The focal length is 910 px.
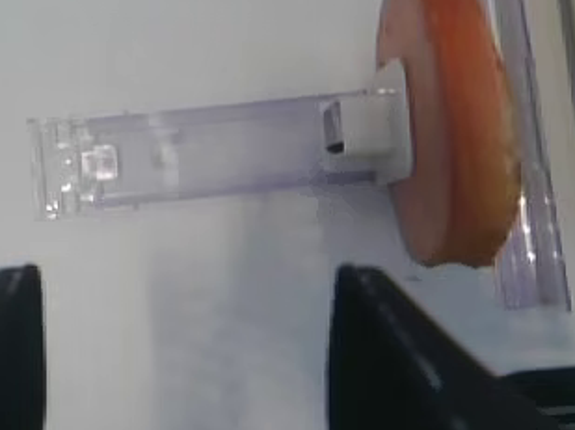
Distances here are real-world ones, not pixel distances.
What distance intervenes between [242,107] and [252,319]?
0.076 metres

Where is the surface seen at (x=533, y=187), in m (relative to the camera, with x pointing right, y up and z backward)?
(0.088, 0.011, -0.344)

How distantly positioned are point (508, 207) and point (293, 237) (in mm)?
102

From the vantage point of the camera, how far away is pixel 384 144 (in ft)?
0.958

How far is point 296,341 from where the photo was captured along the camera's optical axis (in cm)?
33.6

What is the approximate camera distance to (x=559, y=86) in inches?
13.70

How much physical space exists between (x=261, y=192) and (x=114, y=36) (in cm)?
8.0

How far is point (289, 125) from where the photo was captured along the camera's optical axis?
33.5 centimetres

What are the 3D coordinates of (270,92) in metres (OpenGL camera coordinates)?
(-0.006, 0.045, -0.337)

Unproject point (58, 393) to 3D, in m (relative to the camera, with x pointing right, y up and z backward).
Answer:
(-0.081, -0.063, -0.327)

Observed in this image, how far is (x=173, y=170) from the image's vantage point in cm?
33.2

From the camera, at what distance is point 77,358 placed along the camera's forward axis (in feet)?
1.077

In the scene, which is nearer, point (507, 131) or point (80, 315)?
point (507, 131)

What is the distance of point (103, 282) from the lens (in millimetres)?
330

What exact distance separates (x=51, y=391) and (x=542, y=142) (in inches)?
7.77

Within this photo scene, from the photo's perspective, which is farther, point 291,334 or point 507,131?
point 291,334

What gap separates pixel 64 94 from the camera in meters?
0.330

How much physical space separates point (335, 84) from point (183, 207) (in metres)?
0.073

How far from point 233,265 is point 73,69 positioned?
0.306ft

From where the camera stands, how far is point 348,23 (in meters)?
0.340

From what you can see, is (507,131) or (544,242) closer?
(507,131)
